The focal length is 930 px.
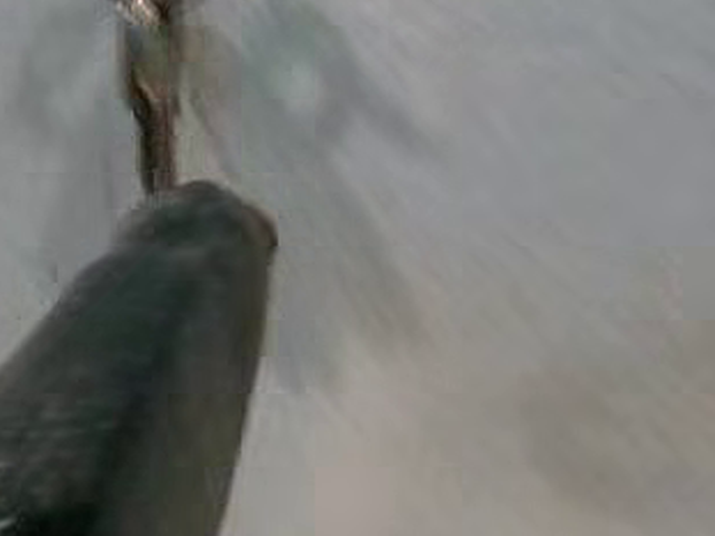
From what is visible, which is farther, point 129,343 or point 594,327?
point 594,327

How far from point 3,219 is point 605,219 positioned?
122 millimetres

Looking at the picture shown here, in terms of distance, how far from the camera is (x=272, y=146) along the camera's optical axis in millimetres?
167

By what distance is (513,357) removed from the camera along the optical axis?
0.17 metres

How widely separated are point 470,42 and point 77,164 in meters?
0.08

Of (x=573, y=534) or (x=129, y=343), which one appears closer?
(x=129, y=343)

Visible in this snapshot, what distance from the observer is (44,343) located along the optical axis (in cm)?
7.1

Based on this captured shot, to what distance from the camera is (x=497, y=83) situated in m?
0.15

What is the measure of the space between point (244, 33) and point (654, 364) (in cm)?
9.1

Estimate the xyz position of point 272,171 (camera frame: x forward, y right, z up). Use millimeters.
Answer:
(169, -15, 18)

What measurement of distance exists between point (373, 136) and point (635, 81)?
1.80 inches

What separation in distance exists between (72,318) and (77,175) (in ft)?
0.39

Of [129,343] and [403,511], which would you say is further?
[403,511]

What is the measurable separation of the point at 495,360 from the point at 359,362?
2.7 cm

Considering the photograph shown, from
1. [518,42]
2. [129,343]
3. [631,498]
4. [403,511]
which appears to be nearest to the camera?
[129,343]

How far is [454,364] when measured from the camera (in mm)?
173

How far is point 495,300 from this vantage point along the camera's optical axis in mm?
164

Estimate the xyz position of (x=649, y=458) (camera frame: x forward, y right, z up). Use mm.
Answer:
(166, 53, -35)

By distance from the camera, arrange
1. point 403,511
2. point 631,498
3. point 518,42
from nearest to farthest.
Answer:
point 518,42, point 631,498, point 403,511

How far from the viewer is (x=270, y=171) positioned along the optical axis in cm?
16.9

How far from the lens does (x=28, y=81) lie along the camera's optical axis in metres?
0.18

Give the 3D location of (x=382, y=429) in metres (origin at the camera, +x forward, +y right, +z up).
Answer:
(0.185, 0.006, -0.032)

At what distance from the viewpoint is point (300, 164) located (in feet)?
0.55
